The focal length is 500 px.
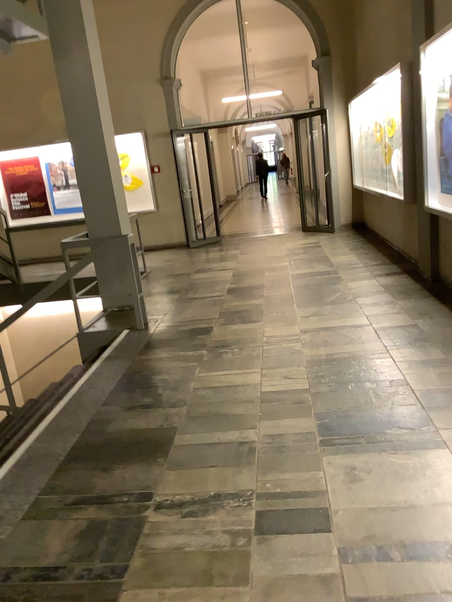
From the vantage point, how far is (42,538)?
6.71 feet

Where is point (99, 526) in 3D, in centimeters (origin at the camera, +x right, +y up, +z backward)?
(-54, -95, -208)

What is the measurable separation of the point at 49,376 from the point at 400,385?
137 inches

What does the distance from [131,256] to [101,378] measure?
140 centimetres

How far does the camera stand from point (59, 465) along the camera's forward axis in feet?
8.44

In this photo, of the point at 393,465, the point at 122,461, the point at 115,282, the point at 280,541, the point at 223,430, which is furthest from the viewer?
the point at 115,282

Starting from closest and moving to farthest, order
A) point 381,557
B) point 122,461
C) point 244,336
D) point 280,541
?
point 381,557 → point 280,541 → point 122,461 → point 244,336

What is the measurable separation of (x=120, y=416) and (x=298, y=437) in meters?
1.14

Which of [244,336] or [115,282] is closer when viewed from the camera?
[244,336]

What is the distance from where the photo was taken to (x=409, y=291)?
15.8ft

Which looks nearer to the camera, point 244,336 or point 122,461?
point 122,461

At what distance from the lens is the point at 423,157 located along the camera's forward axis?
4.70m

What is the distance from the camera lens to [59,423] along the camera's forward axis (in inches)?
121

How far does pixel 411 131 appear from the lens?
4844 millimetres

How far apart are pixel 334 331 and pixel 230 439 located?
5.48 ft

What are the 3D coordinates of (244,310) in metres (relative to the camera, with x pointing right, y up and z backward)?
(0.18, -0.11, -4.85)

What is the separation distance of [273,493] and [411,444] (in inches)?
29.0

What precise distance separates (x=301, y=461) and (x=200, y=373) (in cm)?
133

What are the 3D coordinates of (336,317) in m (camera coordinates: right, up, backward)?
(0.95, -0.16, -4.32)

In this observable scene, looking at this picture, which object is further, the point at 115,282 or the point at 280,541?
the point at 115,282

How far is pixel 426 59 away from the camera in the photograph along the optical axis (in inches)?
171

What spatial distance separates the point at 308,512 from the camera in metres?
2.01

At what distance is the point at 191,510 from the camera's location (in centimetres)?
212
